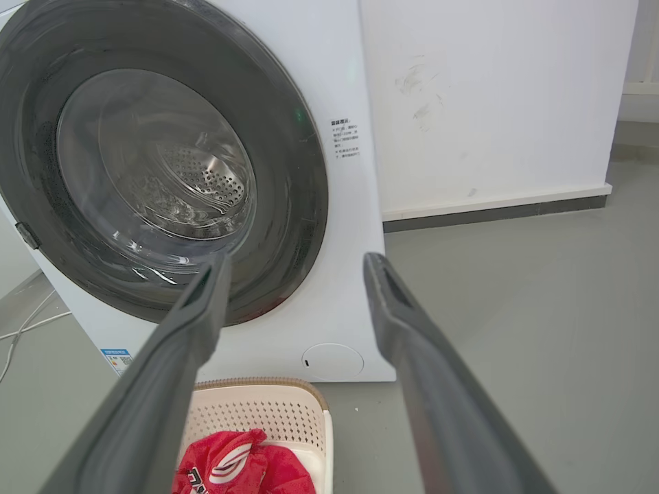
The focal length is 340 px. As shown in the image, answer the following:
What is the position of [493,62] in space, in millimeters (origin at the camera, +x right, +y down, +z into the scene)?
(411, -468, 889)

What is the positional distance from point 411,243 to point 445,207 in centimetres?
15.3

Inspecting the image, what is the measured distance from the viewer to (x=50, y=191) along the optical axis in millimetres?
462

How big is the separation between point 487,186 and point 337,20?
33.46 inches

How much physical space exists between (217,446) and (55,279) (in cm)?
42.2

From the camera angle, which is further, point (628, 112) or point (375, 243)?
point (628, 112)

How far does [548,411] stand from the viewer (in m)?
0.61

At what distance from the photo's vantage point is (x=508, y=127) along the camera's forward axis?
3.191 feet

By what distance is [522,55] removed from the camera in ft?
2.88

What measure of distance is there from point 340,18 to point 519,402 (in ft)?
2.19

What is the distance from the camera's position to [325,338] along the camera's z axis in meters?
0.61

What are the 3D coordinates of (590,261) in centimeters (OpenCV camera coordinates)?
(64.8, 3.5, 90.6)

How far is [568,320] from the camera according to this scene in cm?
76.4

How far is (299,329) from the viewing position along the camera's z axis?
0.60 m

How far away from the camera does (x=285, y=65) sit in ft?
1.22

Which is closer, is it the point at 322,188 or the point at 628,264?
the point at 322,188

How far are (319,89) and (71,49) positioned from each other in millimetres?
291

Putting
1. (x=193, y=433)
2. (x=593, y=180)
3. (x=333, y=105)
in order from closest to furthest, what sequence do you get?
(x=333, y=105) < (x=193, y=433) < (x=593, y=180)

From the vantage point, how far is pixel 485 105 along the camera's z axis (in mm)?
943

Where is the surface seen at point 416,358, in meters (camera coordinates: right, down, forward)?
(0.019, 0.025, 0.077)

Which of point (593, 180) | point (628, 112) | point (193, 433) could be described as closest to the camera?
point (193, 433)

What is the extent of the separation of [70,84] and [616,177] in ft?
5.05

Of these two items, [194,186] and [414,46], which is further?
[414,46]
